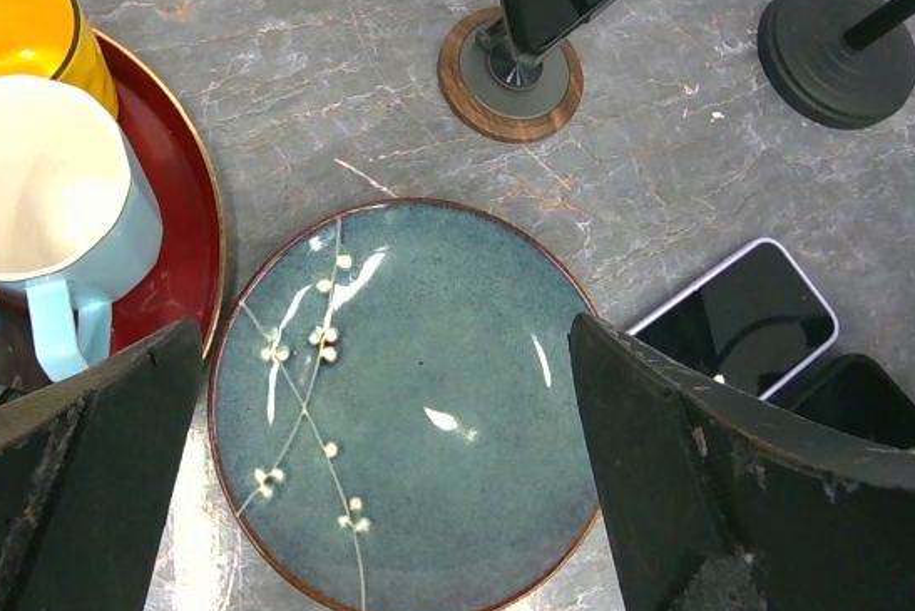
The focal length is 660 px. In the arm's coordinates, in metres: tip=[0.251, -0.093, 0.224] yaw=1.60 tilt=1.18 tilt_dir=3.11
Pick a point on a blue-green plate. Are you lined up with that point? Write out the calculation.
Blue-green plate: pixel (400, 451)
Where the gripper would land if it went straight down: (335, 403)
Offset right in the picture: about 0.034 m
Offset up in the picture: about -0.024 m
Picture right, in the arm's axes = (cos(yaw), sin(yaw)) = (cos(1.60), sin(1.60)) = (-0.029, 1.000)
Picture up, in the arm's axes = (-sin(yaw), cos(yaw)) = (-1.000, -0.029)
Move = offset right * picture right + offset up * picture up = 0.034 * (-0.029, 1.000) + (-0.024) * (-1.000, -0.029) = (0.023, 0.035) m
Goal = tip + move = (0.251, -0.093) + (0.023, 0.035) = (0.274, -0.058) m
Distance to move = sqrt(0.023^2 + 0.035^2) = 0.042 m
Lined up (within 0.02 m)? 0.042 >= 0.02, so no
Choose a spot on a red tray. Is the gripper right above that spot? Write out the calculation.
Red tray: pixel (184, 283)
Where the gripper would land if it went straight down: (335, 403)
Offset right in the picture: about -0.080 m
Offset up in the picture: about 0.061 m
Picture right, in the arm's axes = (cos(yaw), sin(yaw)) = (cos(1.60), sin(1.60)) = (-0.029, 1.000)
Picture up, in the arm's axes = (-sin(yaw), cos(yaw)) = (-1.000, -0.029)
Move = offset right * picture right + offset up * picture up = -0.080 * (-0.029, 1.000) + 0.061 * (-1.000, -0.029) = (-0.059, -0.082) m
Goal = tip + move = (0.251, -0.093) + (-0.059, -0.082) = (0.192, -0.175) m
Distance to move = sqrt((-0.059)^2 + (-0.082)^2) = 0.101 m
Lined up (within 0.02 m)? 0.101 >= 0.02, so no
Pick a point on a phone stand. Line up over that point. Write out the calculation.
Phone stand: pixel (511, 99)
Where the gripper would land if it went straight down: (335, 403)
Offset right in the picture: about 0.104 m
Offset up in the picture: about 0.182 m
Picture right, in the arm's axes = (cos(yaw), sin(yaw)) = (cos(1.60), sin(1.60)) = (-0.029, 1.000)
Picture up, in the arm's axes = (-sin(yaw), cos(yaw)) = (-1.000, -0.029)
Move = offset right * picture right + offset up * picture up = 0.104 * (-0.029, 1.000) + 0.182 * (-1.000, -0.029) = (-0.185, 0.099) m
Goal = tip + move = (0.251, -0.093) + (-0.185, 0.099) = (0.066, 0.006) m
Distance to move = sqrt((-0.185)^2 + 0.099^2) = 0.210 m
Lined up to begin with (within 0.02 m)? 0.210 >= 0.02, so no
